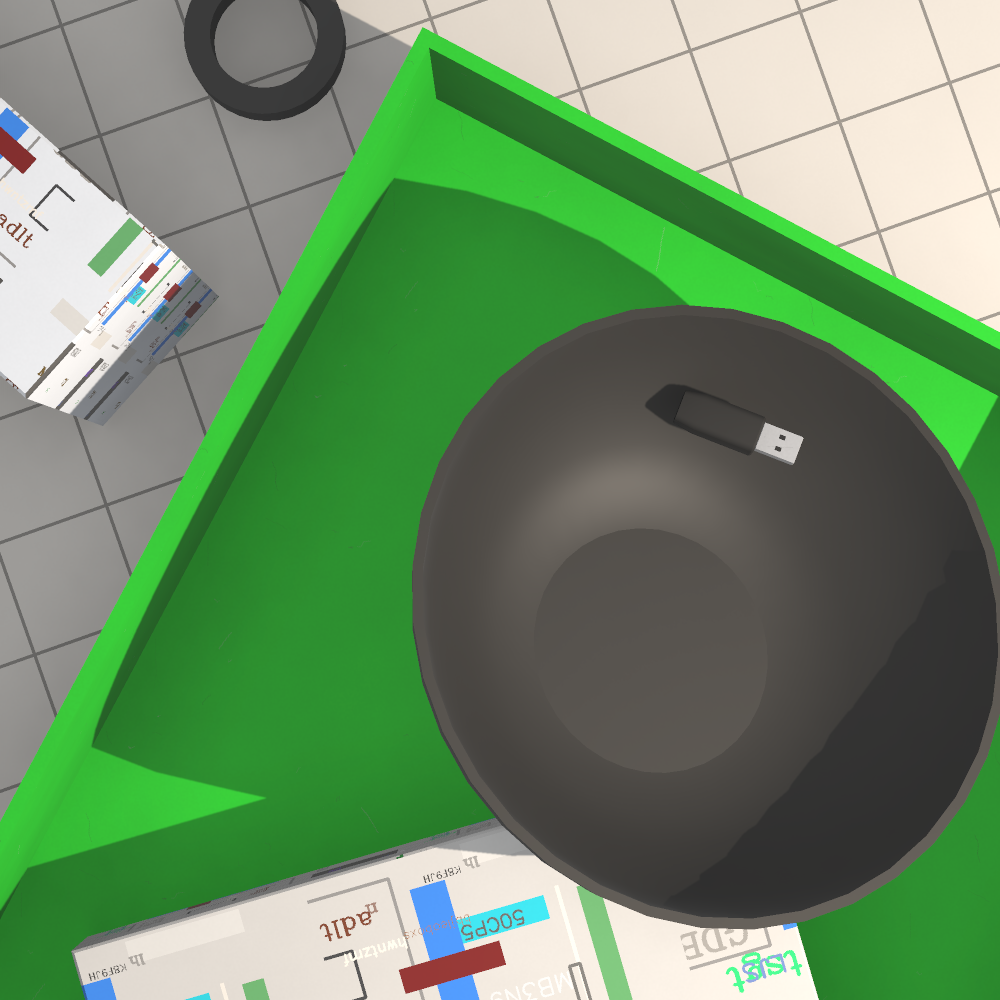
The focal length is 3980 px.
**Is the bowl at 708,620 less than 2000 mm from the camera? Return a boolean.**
true

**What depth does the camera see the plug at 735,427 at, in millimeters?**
1130

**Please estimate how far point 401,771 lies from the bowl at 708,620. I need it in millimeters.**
110

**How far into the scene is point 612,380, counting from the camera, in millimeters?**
1129

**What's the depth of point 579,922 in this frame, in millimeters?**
1145

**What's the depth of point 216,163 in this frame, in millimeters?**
1199

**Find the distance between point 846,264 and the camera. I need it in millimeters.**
1078

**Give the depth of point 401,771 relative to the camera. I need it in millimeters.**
1193

